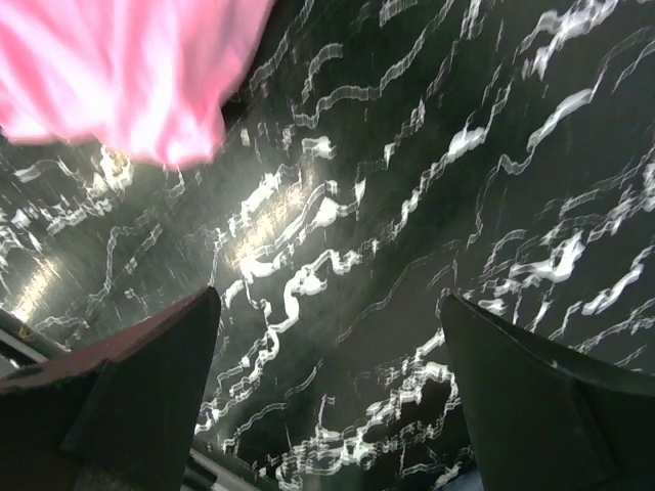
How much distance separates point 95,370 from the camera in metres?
0.08

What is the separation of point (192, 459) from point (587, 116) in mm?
462

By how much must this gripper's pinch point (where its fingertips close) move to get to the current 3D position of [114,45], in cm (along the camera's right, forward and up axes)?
(-10.1, 3.9, 11.6)

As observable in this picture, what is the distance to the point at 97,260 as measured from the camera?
0.32 m

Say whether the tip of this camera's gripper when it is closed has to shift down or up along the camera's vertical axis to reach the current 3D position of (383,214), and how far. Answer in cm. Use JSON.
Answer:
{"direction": "up", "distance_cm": 4.6}

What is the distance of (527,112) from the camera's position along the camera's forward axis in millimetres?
274

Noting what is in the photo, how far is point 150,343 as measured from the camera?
95 mm

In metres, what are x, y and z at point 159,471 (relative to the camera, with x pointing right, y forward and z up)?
(-0.043, 0.100, -0.056)

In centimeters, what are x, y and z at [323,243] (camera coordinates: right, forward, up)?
(-0.6, 31.4, 0.5)

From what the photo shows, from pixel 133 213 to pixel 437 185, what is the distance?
0.23m

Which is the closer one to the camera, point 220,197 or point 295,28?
point 295,28

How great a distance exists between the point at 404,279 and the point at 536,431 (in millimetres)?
244

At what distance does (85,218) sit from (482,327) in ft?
1.03

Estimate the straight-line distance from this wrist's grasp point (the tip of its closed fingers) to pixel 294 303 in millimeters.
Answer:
188

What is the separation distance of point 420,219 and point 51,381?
0.874ft

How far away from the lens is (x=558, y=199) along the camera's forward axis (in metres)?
0.30

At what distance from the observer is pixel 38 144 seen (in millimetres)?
291

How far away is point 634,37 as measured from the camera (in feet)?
0.84

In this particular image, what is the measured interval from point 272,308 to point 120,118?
7.23 inches

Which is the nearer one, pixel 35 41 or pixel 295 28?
pixel 35 41

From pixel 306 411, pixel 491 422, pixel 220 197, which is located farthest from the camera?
pixel 306 411

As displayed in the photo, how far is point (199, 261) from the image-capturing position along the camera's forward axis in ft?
1.06

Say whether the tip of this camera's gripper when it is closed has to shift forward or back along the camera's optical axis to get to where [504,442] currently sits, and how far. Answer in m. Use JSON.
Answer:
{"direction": "back", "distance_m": 0.055}

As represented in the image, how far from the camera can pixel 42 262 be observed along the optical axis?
1.070ft

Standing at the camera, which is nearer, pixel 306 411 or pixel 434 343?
pixel 434 343

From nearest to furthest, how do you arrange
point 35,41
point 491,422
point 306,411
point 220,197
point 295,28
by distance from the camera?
point 491,422 < point 35,41 < point 295,28 < point 220,197 < point 306,411

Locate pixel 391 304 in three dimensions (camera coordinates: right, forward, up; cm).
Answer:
(4.9, 33.1, -4.5)
